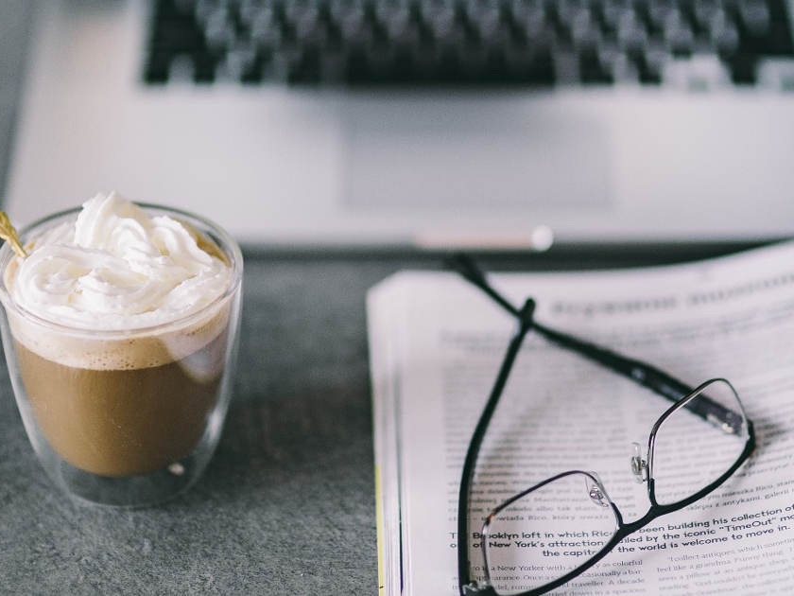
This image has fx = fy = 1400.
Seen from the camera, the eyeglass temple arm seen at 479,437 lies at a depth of 49.3 cm.
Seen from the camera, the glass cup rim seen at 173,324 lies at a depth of 42.6 cm.
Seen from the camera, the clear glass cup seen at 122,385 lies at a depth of 43.7 cm.
